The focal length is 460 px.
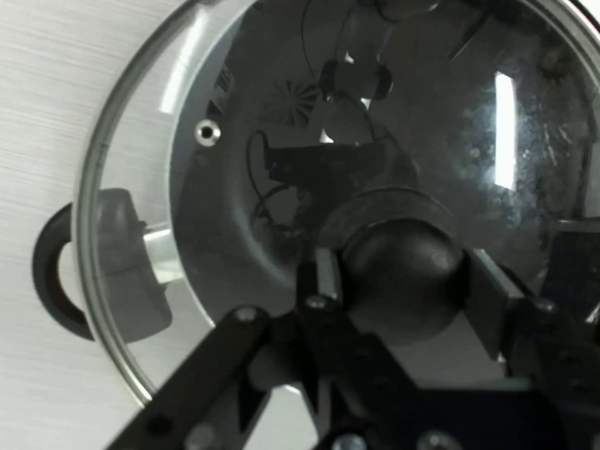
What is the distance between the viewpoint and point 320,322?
11.6 cm

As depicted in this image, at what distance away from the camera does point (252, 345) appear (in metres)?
0.107

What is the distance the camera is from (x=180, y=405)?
89 millimetres

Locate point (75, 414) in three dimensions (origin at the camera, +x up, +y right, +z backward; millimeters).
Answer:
(-158, -187, -390)

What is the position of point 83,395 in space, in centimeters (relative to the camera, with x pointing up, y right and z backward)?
(-14.2, -17.9, -38.6)

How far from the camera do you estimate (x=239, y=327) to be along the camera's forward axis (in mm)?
112

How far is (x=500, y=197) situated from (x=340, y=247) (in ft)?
0.280

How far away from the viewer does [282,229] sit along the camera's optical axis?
0.663 feet

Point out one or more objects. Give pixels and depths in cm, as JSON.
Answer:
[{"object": "lid", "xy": [432, 119], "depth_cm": 19.4}]

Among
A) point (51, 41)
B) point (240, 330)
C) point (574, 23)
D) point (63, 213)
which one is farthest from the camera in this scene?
point (51, 41)

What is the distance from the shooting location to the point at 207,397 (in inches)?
3.57

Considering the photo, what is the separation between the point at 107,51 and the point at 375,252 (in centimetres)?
26.0

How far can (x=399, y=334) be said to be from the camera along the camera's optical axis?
6.20 inches

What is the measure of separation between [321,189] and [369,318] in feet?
0.214

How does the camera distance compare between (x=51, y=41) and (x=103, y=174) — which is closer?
(x=103, y=174)

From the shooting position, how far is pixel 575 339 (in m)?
0.103

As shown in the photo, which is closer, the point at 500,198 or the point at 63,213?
the point at 500,198
